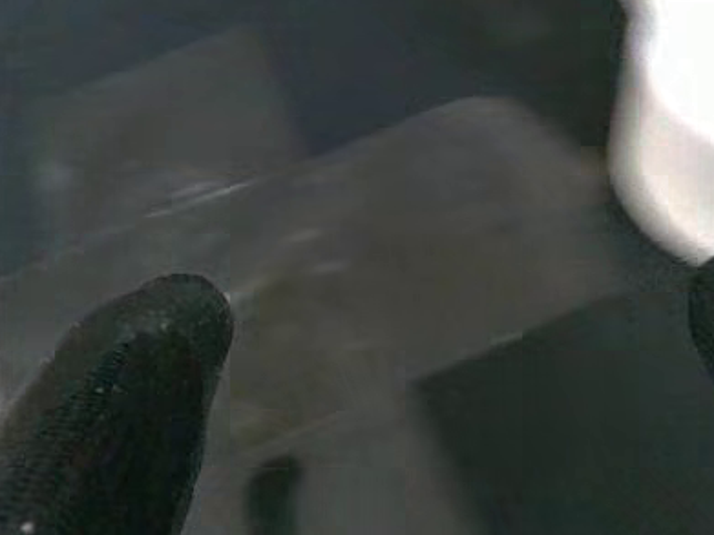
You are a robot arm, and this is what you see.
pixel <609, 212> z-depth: 18.2 cm
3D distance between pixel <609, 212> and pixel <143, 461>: 13.8 cm
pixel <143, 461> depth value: 7.7 cm
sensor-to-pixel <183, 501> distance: 9.0 cm
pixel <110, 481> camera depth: 7.1 cm
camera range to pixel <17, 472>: 6.6 cm
